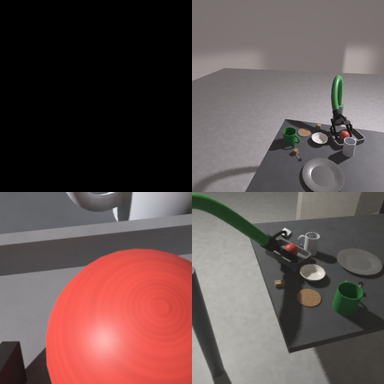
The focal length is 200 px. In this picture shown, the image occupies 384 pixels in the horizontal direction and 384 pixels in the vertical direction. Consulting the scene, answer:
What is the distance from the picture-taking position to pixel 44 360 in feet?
0.35

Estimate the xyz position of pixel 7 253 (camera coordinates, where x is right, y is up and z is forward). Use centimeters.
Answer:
(-4.7, 1.9, 11.1)

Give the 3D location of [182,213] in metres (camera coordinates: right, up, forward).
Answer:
(0.051, 0.044, 0.120)

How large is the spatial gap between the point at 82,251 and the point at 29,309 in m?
0.04

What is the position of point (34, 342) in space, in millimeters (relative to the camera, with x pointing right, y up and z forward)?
(-33, -29, 110)

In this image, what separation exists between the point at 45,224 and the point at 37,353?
3.67 inches

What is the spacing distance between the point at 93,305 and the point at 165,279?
19 millimetres

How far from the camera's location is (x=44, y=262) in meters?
0.12

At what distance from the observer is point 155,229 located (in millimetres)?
108

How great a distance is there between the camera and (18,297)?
0.12m

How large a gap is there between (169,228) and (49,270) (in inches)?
2.94

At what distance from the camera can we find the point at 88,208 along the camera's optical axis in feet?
0.40

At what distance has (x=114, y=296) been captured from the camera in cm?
5.0

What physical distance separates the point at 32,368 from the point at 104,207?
10.0 centimetres

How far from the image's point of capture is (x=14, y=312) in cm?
11.8

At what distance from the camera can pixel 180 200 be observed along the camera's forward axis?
0.11m

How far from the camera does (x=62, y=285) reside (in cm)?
12.5
